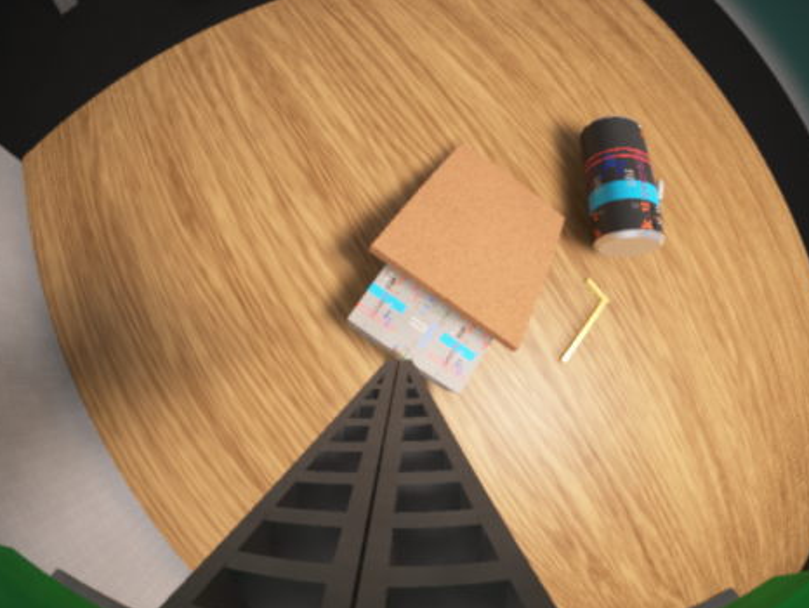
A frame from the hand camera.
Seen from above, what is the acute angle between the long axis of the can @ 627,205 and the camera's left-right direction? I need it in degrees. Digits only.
87
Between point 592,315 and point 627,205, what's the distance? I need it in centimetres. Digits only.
9.8
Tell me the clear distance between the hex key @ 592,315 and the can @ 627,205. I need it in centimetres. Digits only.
2.5
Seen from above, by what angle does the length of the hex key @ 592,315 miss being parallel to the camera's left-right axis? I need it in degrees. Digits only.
46
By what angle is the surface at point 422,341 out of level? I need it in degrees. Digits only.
0
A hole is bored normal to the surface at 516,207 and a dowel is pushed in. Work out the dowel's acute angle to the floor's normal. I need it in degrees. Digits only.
18
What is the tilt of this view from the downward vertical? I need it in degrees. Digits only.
12
